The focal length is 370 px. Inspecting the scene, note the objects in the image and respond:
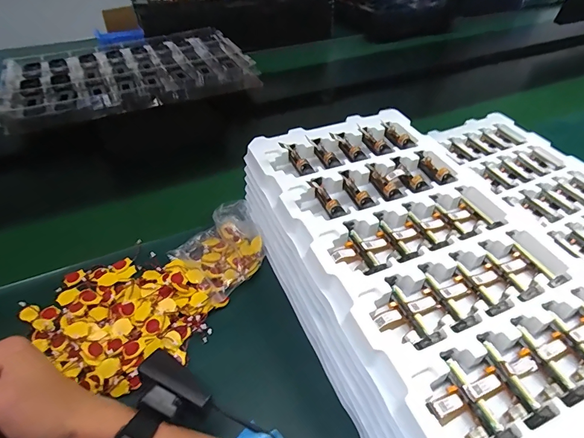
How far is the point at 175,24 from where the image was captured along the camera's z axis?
0.99 metres

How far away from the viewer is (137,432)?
29.4 centimetres

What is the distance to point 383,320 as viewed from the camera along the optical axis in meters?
0.33

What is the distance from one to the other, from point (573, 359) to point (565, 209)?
336 mm

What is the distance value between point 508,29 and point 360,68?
66.6 cm

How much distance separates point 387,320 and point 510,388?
0.10 metres

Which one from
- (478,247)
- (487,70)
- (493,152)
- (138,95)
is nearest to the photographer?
(478,247)

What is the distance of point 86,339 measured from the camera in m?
0.40

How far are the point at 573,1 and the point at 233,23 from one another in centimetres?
100.9

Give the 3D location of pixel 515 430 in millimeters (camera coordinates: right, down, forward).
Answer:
(157, 149, 268)

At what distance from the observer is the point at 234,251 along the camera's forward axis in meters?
0.50

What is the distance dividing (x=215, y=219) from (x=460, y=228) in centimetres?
31.3

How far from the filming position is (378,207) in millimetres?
412

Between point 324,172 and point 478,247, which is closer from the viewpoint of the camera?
point 478,247

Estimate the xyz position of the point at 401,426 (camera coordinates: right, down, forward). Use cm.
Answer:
(8.1, 15.3, 28.0)

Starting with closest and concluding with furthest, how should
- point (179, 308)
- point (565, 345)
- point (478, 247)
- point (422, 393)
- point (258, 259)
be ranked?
point (422, 393) → point (565, 345) → point (478, 247) → point (179, 308) → point (258, 259)

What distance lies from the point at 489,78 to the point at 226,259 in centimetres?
120.4

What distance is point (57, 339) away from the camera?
40.5 cm

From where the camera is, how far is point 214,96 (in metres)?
0.81

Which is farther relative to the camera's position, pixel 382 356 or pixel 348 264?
pixel 348 264

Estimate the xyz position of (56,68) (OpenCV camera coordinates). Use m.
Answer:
(-0.551, -0.352, 0.852)

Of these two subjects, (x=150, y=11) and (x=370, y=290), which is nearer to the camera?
(x=370, y=290)

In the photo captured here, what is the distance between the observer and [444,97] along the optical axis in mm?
1292
